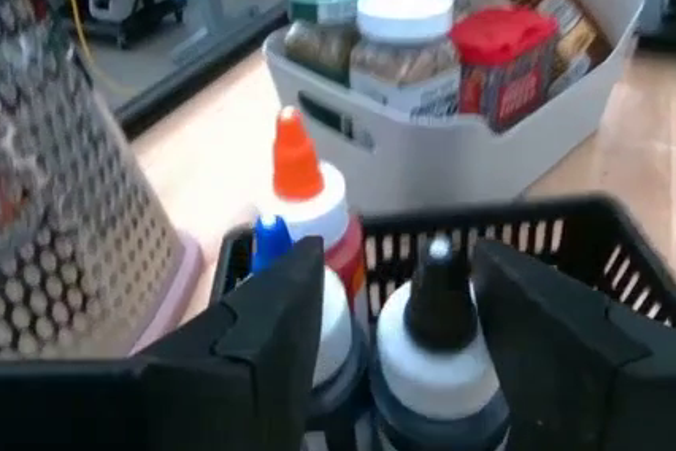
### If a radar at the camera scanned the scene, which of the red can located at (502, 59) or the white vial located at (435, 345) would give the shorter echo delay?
the white vial

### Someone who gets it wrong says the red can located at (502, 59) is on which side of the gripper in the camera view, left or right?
left

